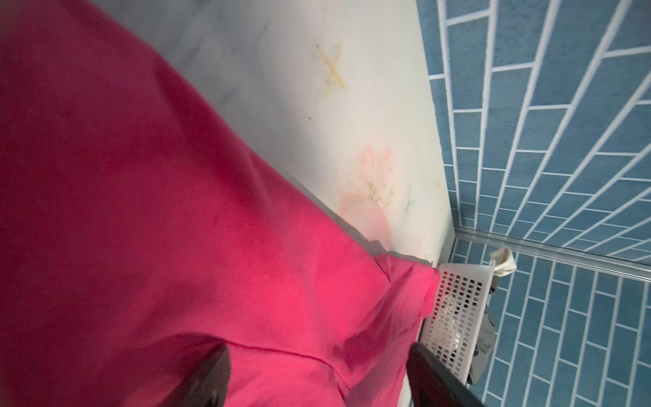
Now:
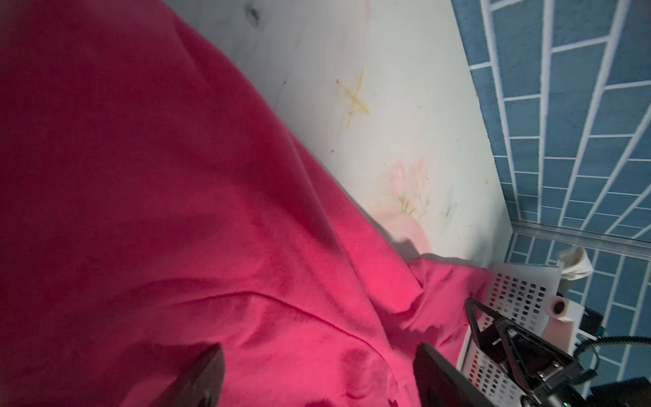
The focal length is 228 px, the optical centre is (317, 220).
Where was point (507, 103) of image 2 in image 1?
[455, 114]
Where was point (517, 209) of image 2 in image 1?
[459, 216]
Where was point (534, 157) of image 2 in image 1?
[474, 167]
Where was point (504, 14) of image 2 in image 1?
[457, 30]
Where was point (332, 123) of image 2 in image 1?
[311, 89]
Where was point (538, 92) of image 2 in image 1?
[480, 106]
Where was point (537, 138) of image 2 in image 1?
[477, 150]
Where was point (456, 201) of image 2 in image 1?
[414, 198]
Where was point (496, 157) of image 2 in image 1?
[445, 165]
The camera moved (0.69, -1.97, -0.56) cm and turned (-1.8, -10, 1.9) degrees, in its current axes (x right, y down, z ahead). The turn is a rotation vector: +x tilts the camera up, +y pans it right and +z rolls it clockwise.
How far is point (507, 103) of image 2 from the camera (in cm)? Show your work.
In image 1: (455, 114)
Lens distortion: small, but non-square pixels can throw off triangulation
Estimated depth ≈ 28.5 cm
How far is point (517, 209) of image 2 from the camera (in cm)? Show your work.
In image 1: (459, 216)
Lens distortion: small
Without the rotation = (459, 216) rotated by (1.8, 10, -1.9) degrees = (522, 202)
Parallax in y = 202 − 209 = -7 px, too small to triangulate
Estimated depth ≈ 60.5 cm
